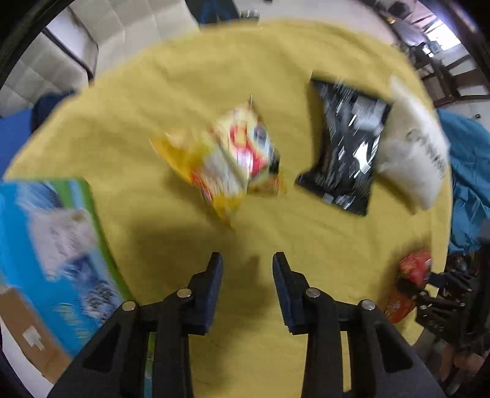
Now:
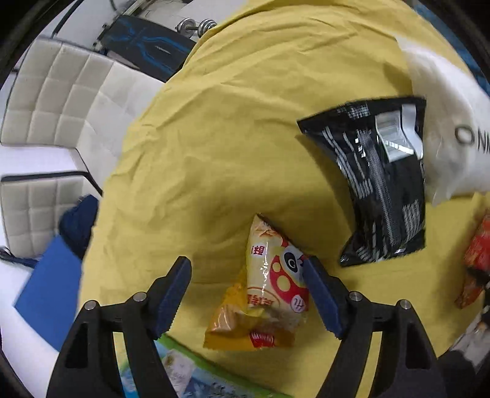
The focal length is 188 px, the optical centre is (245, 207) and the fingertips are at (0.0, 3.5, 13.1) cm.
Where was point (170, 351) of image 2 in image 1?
[82, 210]
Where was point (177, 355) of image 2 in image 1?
[88, 219]
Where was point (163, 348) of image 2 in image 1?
[79, 199]
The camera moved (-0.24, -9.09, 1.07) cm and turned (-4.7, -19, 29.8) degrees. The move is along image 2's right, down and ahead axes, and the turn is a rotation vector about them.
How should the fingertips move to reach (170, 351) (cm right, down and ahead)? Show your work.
In image 1: (82, 210)
Lens distortion: too large to triangulate
Depth by eye: about 14.0 cm
Right of the camera: about -7.8 cm
Down from the camera: about 14.9 cm
From the fingertips = (right, down, depth) - fingertips = (-7.8, 14.9, 14.0) - (0.0, 3.5, 13.1) = (-7.8, 11.4, 0.9) cm
Is that point where the fingertips would close? no
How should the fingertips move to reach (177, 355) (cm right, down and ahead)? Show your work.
In image 1: (88, 219)
Lens distortion: too large to triangulate
Depth by eye: about 14.2 cm
Right of the camera: about -7.2 cm
Down from the camera: about 15.5 cm
From the fingertips = (right, down, depth) - fingertips = (-7.2, 15.5, 14.2) - (0.0, 3.5, 13.1) = (-7.2, 12.0, 1.1) cm
Is that point where the fingertips would close? no
